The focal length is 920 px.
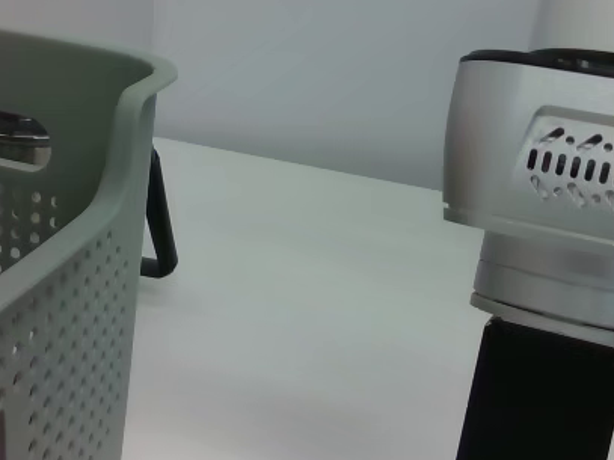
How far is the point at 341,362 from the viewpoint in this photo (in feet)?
1.782

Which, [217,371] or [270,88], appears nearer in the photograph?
[217,371]

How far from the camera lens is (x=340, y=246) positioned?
702mm

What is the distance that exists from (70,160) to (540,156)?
221 millimetres

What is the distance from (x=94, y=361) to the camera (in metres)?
0.341

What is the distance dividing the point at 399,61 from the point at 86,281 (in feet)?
2.026

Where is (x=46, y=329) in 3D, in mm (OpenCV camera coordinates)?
(-82, 31, 288)

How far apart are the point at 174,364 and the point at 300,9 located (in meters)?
0.472

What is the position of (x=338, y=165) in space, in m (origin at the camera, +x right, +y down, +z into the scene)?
(0.032, -0.065, 0.924)

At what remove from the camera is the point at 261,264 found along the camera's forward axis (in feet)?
2.147

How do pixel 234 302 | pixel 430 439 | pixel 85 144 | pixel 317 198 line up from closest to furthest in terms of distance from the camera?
1. pixel 85 144
2. pixel 430 439
3. pixel 234 302
4. pixel 317 198

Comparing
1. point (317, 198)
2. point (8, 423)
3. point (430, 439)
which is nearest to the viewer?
point (8, 423)

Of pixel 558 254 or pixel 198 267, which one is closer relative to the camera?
pixel 558 254

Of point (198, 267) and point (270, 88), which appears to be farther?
point (270, 88)

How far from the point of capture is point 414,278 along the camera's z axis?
0.666 m

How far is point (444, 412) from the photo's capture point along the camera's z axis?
508 millimetres

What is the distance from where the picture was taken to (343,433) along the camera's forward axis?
0.477m

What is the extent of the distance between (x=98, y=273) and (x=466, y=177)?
0.442 ft

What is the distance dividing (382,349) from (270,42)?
42.9 centimetres

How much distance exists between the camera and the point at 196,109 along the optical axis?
0.932 metres

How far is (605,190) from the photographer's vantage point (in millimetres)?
267

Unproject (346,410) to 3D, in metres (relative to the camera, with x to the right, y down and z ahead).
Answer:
(0.021, 0.096, 0.496)

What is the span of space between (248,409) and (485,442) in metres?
0.213
